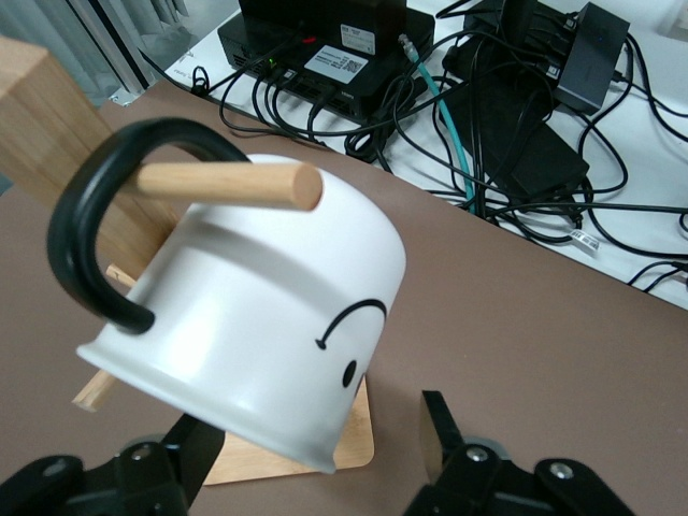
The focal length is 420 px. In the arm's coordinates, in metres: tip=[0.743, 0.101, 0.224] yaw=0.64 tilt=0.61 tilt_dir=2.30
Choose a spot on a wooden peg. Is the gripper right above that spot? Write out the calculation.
Wooden peg: pixel (231, 183)
Spot straight below the gripper: (321, 420)
Error right in the picture ≈ -0.007 m
Error up in the picture ≈ 0.033 m
Picture right, in the arm's axes = (cos(yaw), sin(yaw)) = (cos(0.64), sin(0.64)) = (0.802, 0.597)
Picture up, in the arm's axes = (-sin(yaw), cos(yaw)) = (-0.597, 0.802)
Move = error right × picture right + error up × picture up = -0.007 × (0.802, 0.597) + 0.033 × (-0.597, 0.802) = (-0.025, 0.022) m
Goal = tip + move = (0.743, 0.101) + (-0.025, 0.022) = (0.718, 0.123) m
Length of the move = √((-0.025)² + 0.022²) = 0.033 m
Lined up (within 0.02 m)? 0.033 ≥ 0.02, so no
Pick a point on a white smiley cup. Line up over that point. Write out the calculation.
White smiley cup: pixel (270, 324)
Spot straight below the gripper: (321, 420)
Error right in the picture ≈ -0.007 m
Error up in the picture ≈ 0.017 m
Picture right, in the arm's axes = (cos(yaw), sin(yaw)) = (cos(0.64), sin(0.64)) = (0.802, 0.597)
Picture up, in the arm's axes = (-sin(yaw), cos(yaw)) = (-0.597, 0.802)
Move = error right × picture right + error up × picture up = -0.007 × (0.802, 0.597) + 0.017 × (-0.597, 0.802) = (-0.016, 0.009) m
Goal = tip + move = (0.743, 0.101) + (-0.016, 0.009) = (0.727, 0.110) m
Length of the move = √((-0.016)² + 0.009²) = 0.018 m
Lined up before moving (within 0.02 m)? 0.018 < 0.02, so yes
